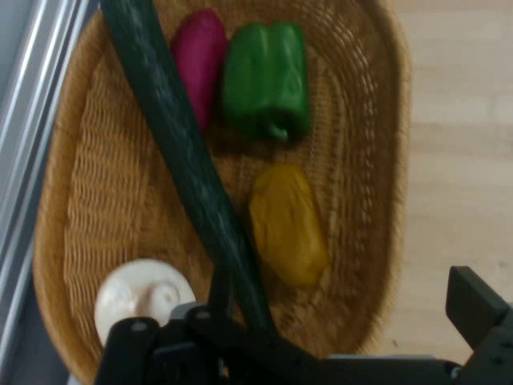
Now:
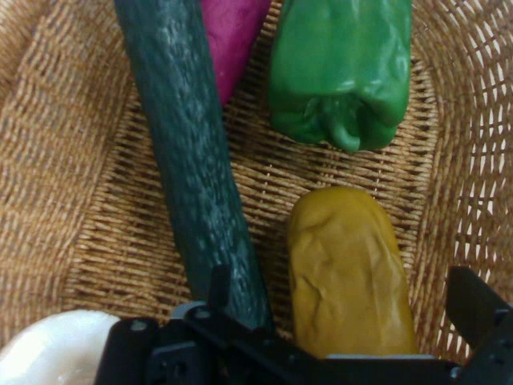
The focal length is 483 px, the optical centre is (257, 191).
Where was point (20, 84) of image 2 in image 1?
[83, 134]
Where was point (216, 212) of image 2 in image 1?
[205, 191]
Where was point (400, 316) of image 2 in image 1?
[310, 230]
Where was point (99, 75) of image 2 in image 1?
[129, 120]
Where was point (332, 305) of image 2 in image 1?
[273, 231]
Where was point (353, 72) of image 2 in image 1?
[268, 95]
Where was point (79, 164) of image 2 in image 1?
[127, 177]
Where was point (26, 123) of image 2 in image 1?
[91, 157]
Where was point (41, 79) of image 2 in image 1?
[94, 128]
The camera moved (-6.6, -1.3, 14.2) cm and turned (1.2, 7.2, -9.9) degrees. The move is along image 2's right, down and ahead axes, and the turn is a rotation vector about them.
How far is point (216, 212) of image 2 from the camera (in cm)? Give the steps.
In image 1: (205, 191)
Lens distortion: small
Corrected for the turn = (205, 191) rotated by (-1.2, -7.2, 9.9) degrees = (143, 187)
Parallax in x = 143 - 216 = -73 px
Pixels from centre = 143 - 257 = -114 px
Depth = (focal length * move right - pixels from centre * move ahead) / parallax = (483 * (-6.6) - (-114) * 14.2) / (-73) = (-3187.8 - (-1618.8)) / (-73) = -1569 / (-73) = 21.5 cm
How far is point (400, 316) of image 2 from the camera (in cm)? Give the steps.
In image 1: (310, 230)
Lens distortion: small
Corrected for the turn = (310, 230) rotated by (-1.2, -7.2, 9.9) degrees = (241, 243)
Parallax in x = 241 - 400 = -159 px
Pixels from centre = 241 - 257 = -16 px
Depth = (focal length * move right - pixels from centre * move ahead) / parallax = (483 * (-6.6) - (-16) * 14.2) / (-159) = (-3187.8 - (-227.2)) / (-159) = -2960.6 / (-159) = 18.6 cm
